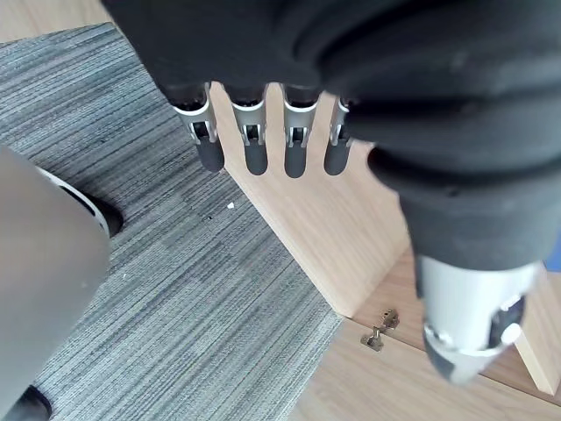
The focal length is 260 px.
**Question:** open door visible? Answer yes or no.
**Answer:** yes

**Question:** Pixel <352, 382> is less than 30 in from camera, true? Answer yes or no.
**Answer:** yes

